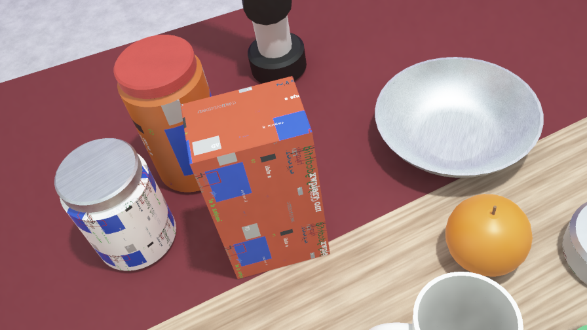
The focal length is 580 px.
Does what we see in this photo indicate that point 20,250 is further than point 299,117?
Yes

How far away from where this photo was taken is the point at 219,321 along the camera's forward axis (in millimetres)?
522

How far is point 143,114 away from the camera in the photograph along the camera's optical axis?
20.61 inches

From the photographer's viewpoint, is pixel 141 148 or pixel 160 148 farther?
pixel 141 148

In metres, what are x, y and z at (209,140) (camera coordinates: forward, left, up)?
(0.423, 0.061, 0.018)

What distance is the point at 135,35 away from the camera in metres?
2.069

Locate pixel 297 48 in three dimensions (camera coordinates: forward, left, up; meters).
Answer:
(0.692, -0.004, 0.139)

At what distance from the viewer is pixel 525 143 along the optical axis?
571mm

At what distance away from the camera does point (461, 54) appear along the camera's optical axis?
0.701m

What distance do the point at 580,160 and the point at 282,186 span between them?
323 mm

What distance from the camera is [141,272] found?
0.565 m

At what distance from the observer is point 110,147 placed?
1.691ft

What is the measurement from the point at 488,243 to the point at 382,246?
108 mm

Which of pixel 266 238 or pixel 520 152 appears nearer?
pixel 266 238

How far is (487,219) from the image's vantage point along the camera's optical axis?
18.83 inches

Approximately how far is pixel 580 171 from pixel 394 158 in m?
0.183

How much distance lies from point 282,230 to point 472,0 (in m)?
0.448
